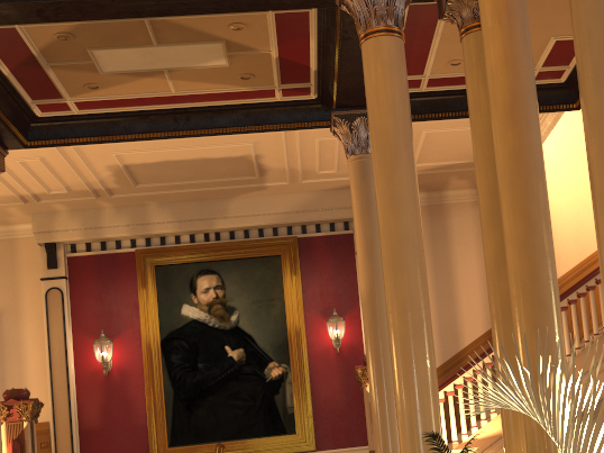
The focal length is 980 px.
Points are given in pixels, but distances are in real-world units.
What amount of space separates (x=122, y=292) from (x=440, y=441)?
32.5ft

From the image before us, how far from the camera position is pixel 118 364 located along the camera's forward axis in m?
15.6

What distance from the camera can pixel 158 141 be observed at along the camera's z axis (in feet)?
42.5

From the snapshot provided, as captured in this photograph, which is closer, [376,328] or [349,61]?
[349,61]

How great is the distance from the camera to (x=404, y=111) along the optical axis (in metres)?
7.95

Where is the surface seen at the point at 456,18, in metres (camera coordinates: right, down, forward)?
(1.26, -1.69, 8.26)

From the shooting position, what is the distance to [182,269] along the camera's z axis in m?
15.9

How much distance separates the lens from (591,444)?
237 cm

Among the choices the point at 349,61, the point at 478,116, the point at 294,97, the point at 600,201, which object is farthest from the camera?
the point at 294,97

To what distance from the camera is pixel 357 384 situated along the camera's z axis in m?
15.4

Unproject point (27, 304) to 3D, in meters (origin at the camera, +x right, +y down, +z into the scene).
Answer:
(-4.26, 1.26, 16.07)

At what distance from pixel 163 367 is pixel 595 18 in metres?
14.0

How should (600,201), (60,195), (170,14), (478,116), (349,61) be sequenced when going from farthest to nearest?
(60,195) > (349,61) > (170,14) > (478,116) > (600,201)

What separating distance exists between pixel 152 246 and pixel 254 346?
7.45ft

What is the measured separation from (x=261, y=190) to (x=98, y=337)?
11.2 feet

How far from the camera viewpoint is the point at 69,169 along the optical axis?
1387 cm

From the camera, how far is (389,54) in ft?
26.3

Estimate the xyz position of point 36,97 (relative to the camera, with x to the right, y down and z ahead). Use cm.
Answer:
(-279, -132, 1113)

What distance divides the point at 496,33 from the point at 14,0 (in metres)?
3.89

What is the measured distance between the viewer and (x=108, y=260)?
1598cm

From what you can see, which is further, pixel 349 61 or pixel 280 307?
pixel 280 307

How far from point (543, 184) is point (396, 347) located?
1.68m

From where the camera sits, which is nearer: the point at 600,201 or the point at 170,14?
the point at 600,201
